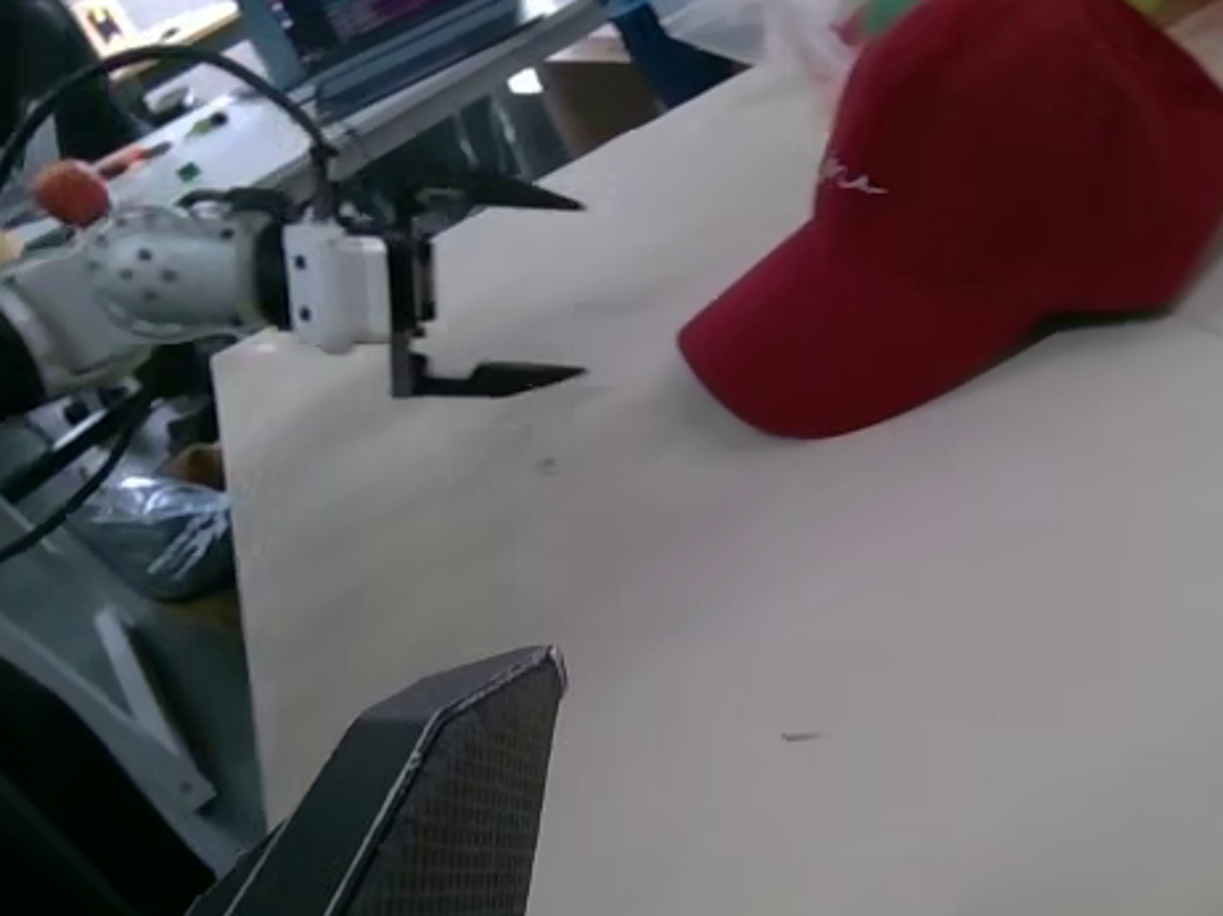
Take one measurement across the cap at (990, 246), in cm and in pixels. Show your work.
True span ~ 14.2 cm
Edge pixels: (828, 141), (1099, 316)
Apparent span = sqrt((1099 - 828)**2 + (316 - 141)**2) = 323 px
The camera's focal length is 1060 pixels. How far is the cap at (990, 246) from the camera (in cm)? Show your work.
Depth = focal length * true span / apparent span = 1060 * 14.2 / 323 = 46.6 cm
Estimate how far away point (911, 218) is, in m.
0.452
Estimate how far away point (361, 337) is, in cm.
47.4
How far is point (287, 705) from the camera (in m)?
0.433
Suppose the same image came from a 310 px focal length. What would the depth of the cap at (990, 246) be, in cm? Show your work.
Depth = focal length * true span / apparent span = 310 * 14.2 / 323 = 13.6 cm
